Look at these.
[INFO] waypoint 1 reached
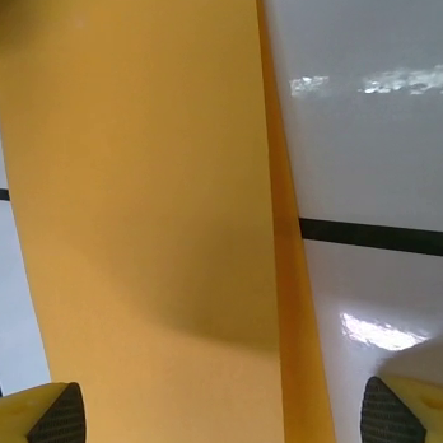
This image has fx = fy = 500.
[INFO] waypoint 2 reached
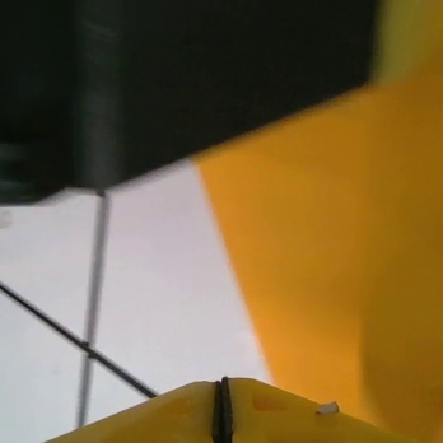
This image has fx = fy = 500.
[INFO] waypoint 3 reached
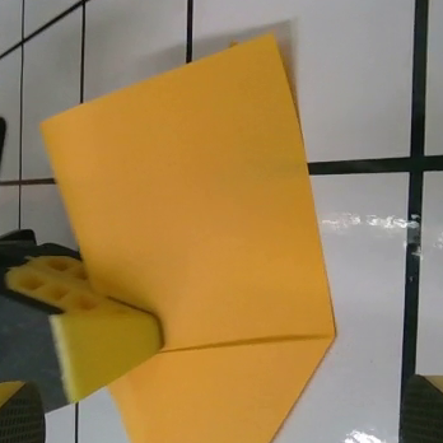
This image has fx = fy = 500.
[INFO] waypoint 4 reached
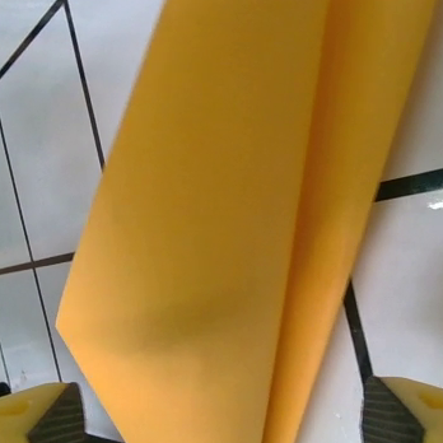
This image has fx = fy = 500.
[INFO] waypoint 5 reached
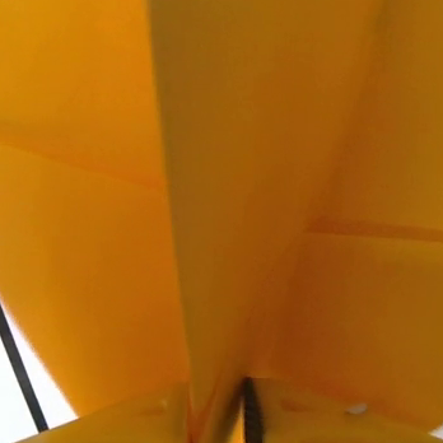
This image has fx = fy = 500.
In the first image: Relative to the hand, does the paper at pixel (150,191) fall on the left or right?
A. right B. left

B.

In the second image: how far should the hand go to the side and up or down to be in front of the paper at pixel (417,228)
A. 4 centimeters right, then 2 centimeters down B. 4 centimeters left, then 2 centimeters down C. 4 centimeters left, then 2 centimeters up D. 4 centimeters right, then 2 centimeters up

D.

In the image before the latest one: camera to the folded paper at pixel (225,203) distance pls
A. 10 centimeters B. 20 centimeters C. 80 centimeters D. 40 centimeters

A.

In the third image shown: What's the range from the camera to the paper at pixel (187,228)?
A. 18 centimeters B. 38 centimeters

A.

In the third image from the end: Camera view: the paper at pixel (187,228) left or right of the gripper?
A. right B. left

B.

